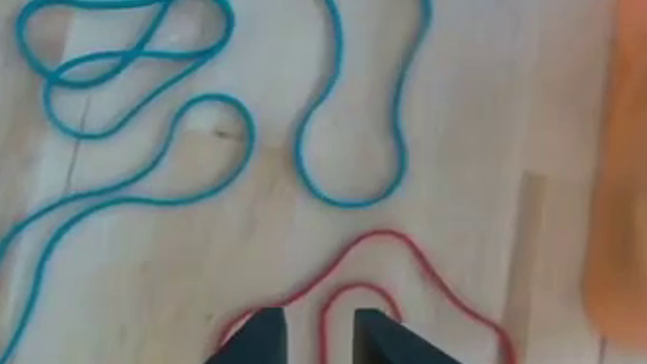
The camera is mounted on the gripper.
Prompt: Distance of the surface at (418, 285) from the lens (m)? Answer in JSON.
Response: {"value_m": 0.239}

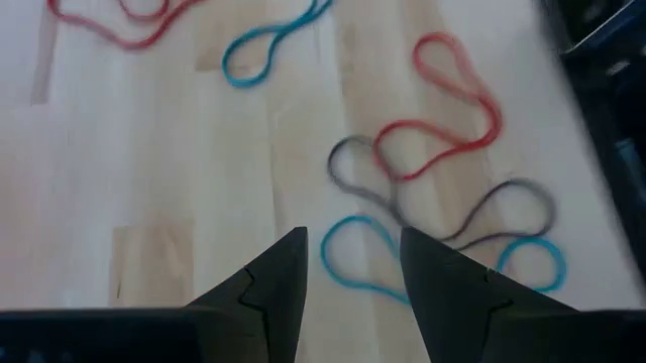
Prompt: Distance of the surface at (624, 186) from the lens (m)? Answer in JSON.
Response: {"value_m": 0.185}

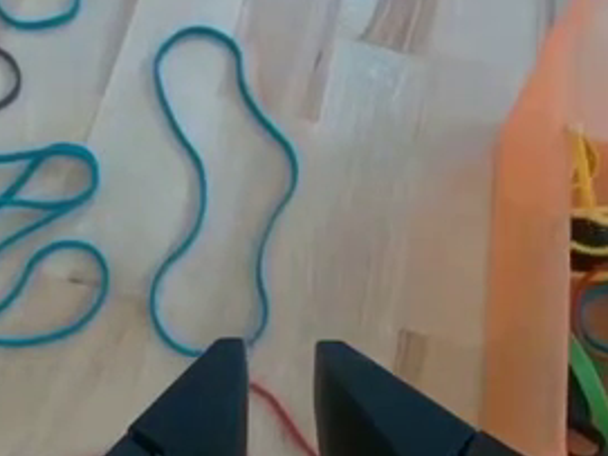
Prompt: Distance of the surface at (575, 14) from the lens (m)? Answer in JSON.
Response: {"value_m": 0.272}

